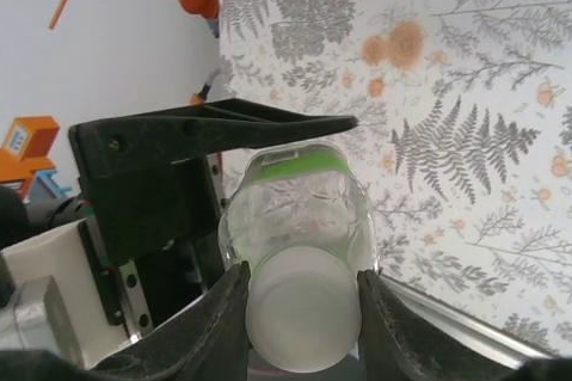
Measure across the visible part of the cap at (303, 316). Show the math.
Actual span ≈ 3.5 cm
Opposite edges: (303, 246), (303, 373)
Apparent span = 373 − 246 = 127 px
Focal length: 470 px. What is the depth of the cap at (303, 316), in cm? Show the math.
Depth = focal length × actual span ÷ apparent span = 470 × 3.5 ÷ 127 = 13.0 cm
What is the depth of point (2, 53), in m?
0.611
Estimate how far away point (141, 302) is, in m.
0.212
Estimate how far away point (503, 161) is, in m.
0.417
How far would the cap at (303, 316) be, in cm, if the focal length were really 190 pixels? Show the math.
Depth = focal length × actual span ÷ apparent span = 190 × 3.5 ÷ 127 = 5.2 cm
